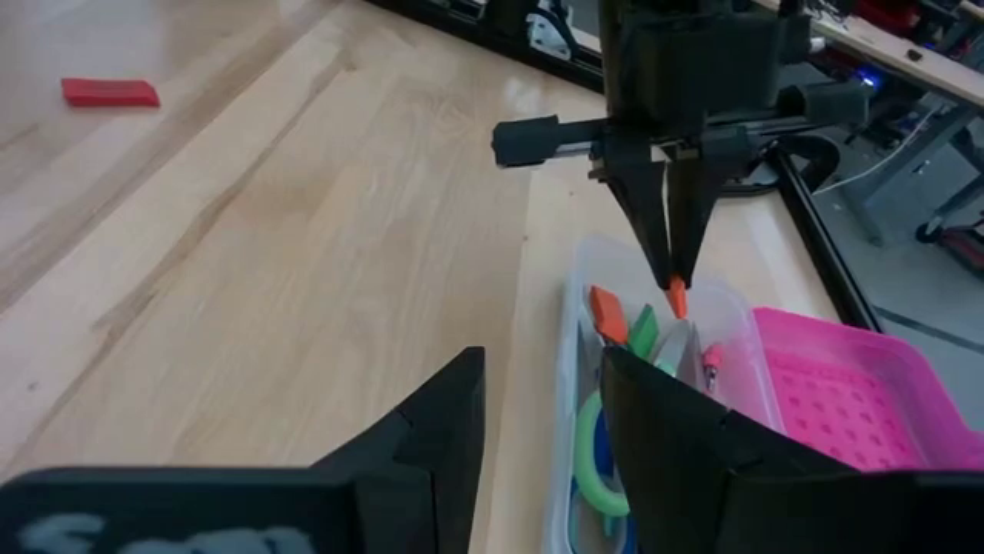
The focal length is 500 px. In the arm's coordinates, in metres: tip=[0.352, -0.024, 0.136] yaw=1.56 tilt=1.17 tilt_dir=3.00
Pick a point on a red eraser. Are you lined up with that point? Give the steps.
Red eraser: pixel (89, 93)
Going straight down, the gripper lands: below the image
Gap right in the image ~ -0.242 m
Gap up in the image ~ 0.239 m
Image right, in the arm's axes = (cos(yaw), sin(yaw)) = (cos(1.56), sin(1.56)) = (0.011, 1.000)
Image up, in the arm's axes = (-sin(yaw), cos(yaw)) = (-1.000, 0.011)
Move = gap right * image right + gap up * image up = -0.242 * (0.011, 1.000) + 0.239 * (-1.000, 0.011) = (-0.242, -0.239) m
New position = tip + move = (0.352, -0.024) + (-0.242, -0.239) = (0.110, -0.263) m
Length of the move = sqrt((-0.242)**2 + (-0.239)**2) = 0.340 m
Lined up (within 0.02 m)? 0.340 >= 0.02, so no
